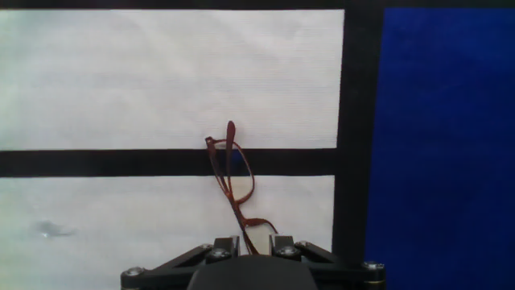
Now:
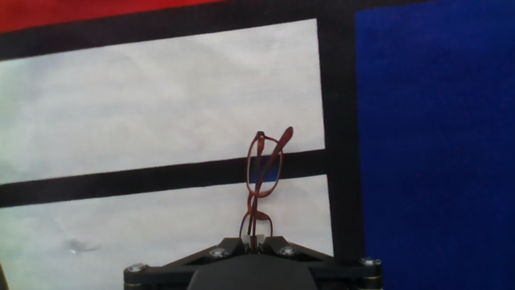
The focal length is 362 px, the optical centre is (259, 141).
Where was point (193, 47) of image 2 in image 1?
[210, 22]
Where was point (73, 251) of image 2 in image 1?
[44, 235]
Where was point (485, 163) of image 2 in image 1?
[492, 179]
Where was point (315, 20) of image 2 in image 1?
[342, 11]
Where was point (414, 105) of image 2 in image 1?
[431, 112]
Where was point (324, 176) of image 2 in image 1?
[331, 177]
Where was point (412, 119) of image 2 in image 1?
[427, 126]
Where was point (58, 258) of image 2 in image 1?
[26, 241]
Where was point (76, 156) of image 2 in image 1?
[63, 128]
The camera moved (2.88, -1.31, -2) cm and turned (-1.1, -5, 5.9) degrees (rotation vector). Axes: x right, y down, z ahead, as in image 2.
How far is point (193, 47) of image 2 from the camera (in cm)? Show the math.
Match in image 1: (210, 22)
Lens distortion: small
Without the rotation = (210, 22) rotated by (1.1, 5, -5.9) degrees = (229, 19)
Disparity in x = 229 − 193 = 36 px
Pixels from centre = 229 − 259 = -30 px
Depth = (focal length × move right − pixels from centre × move ahead) ÷ disparity = (362 × 2.88 − (-30) × (-2)) ÷ 36 = (1042.56 − 60) ÷ 36 = 982.56 ÷ 36 = 27.3 cm
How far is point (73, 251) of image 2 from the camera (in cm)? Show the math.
Match in image 1: (44, 235)
Lens distortion: small
Without the rotation = (44, 235) rotated by (1.1, 5, -5.9) degrees = (95, 243)
Disparity in x = 95 − 73 = 22 px
Pixels from centre = 95 − 259 = -164 px
Depth = (focal length × move right − pixels from centre × move ahead) ÷ disparity = (362 × 2.88 − (-164) × (-2)) ÷ 22 = (1042.56 − 328) ÷ 22 = 714.56 ÷ 22 = 32.5 cm
